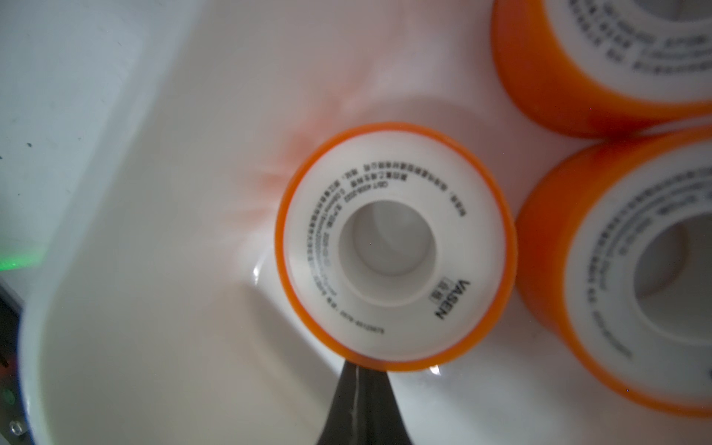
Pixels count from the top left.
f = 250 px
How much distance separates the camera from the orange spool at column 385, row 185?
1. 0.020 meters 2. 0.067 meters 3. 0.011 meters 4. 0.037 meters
2
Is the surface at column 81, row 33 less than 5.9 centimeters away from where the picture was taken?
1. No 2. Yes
1
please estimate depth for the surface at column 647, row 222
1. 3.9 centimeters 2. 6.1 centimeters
2
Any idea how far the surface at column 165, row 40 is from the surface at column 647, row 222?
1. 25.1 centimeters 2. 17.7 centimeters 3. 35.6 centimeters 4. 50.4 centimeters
2
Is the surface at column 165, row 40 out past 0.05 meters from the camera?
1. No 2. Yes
2
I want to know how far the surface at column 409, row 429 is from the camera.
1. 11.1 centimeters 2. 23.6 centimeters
1
